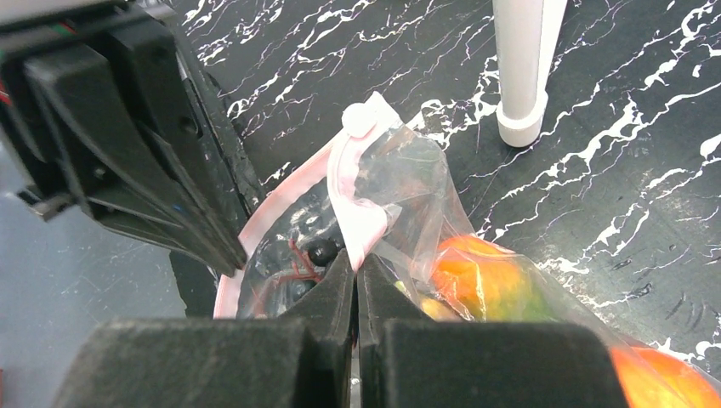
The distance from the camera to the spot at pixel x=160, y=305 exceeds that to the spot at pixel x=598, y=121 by 5.4 inches.
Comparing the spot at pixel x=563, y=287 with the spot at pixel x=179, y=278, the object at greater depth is the spot at pixel x=179, y=278.
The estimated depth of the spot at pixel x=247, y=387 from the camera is 1.2 inches.
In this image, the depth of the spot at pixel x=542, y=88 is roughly 12.4 inches.
